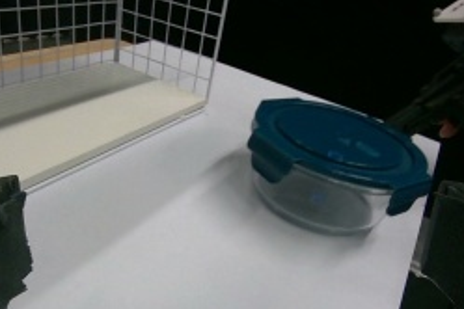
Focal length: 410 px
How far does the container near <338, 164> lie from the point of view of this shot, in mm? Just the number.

315

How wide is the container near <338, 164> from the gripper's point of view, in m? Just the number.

0.140

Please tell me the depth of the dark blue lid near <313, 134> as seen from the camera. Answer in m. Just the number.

0.354

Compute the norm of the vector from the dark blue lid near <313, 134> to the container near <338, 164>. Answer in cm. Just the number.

4.9

